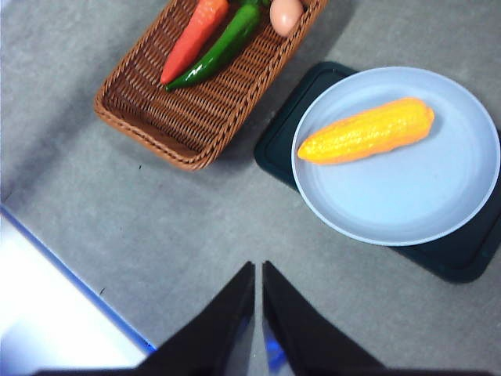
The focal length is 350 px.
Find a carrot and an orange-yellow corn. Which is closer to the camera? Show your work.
Carrot: pixel (194, 37), depth ≈ 47.2 cm
Orange-yellow corn: pixel (366, 131), depth ≈ 35.2 cm
Depths: 35.2 < 47.2
Closer to the camera: orange-yellow corn
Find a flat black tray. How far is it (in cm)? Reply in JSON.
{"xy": [446, 258], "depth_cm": 33.9}
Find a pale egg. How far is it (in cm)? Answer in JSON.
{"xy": [286, 14], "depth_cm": 43.1}
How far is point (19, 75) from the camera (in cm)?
59.3
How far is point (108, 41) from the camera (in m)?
0.57
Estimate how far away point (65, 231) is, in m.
0.46
